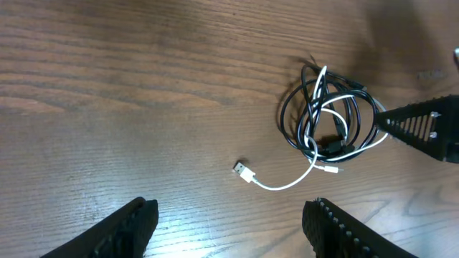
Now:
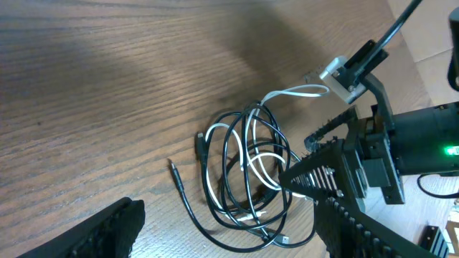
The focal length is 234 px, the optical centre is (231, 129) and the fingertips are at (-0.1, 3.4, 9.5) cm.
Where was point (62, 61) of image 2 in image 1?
out of view
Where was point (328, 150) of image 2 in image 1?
[441, 100]
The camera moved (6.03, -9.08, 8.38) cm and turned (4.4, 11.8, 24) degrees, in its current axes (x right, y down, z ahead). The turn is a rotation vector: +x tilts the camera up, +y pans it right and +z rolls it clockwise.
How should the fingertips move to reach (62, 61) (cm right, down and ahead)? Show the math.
Same point in image 1: out of view, so can't triangulate
Depth ≈ 22.1 cm
Right of the camera ≈ -16.1 cm
Down from the camera ≈ -6.5 cm
From the fingertips = (right, down, depth) − fingertips = (-16.1, -6.5, 22.1) − (-0.1, 3.4, 9.5) = (-16.0, -9.9, 12.6) cm
Between the fingers? no
